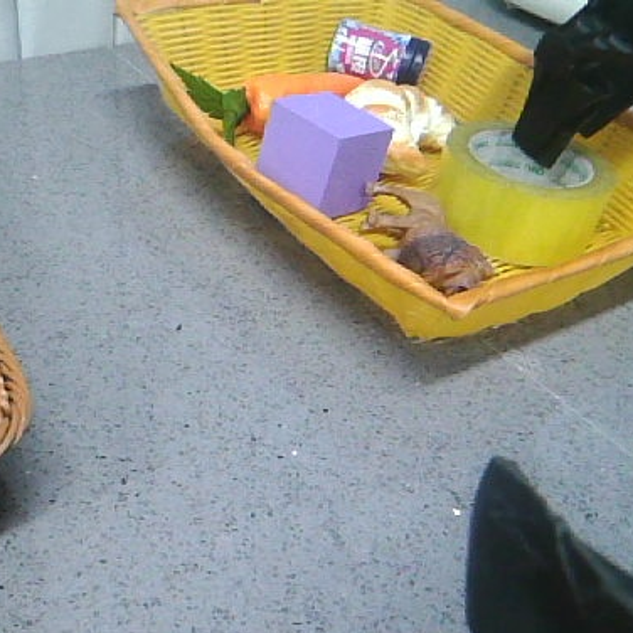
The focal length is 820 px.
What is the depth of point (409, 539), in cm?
37.0
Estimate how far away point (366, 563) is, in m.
0.358
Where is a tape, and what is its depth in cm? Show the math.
Pixel: (531, 214)
Opposite edges: (440, 175), (598, 220)
Apparent size = sqrt((598 - 440)**2 + (220 - 175)**2) = 164 px
Real size ~ 10.3 cm
Depth = focal length * real size / apparent size = 820 * 10.3 / 164 = 51.5 cm
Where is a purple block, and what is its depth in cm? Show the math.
Pixel: (325, 147)
Opposite edges: (268, 120), (376, 179)
Apparent size = sqrt((376 - 268)**2 + (179 - 120)**2) = 123 px
Real size ~ 8.2 cm
Depth = focal length * real size / apparent size = 820 * 8.2 / 123 = 54.7 cm
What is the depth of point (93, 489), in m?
0.375
